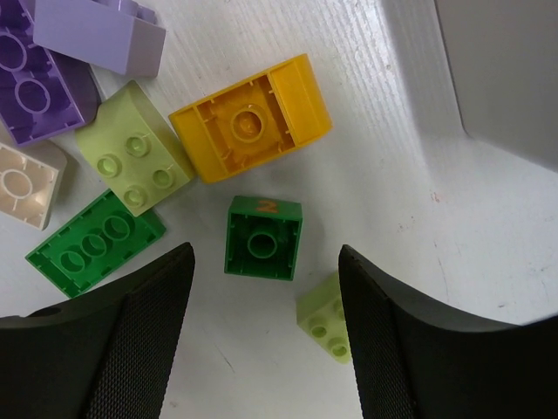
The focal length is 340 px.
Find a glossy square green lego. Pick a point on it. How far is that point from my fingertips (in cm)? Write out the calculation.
Where the fingertips would meet: at (264, 252), depth ≈ 14.9 cm
Glossy square green lego: at (128, 144), depth ≈ 13.6 cm
Ahead = object depth - fingertip depth = 13.6 - 14.9 = -1.3 cm
Right of the fingertips ≈ -5.4 cm
Down from the fingertips ≈ -4.5 cm
Straight-line distance = sqrt(ahead^2 + right^2 + down^2) = sqrt((-1.3)^2 + (-5.4)^2 + (-4.5)^2) = 7.1 cm
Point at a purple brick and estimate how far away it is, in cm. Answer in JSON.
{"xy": [115, 35], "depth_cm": 11.3}
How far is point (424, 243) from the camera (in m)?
0.173
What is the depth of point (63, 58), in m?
0.127
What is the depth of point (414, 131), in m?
0.152
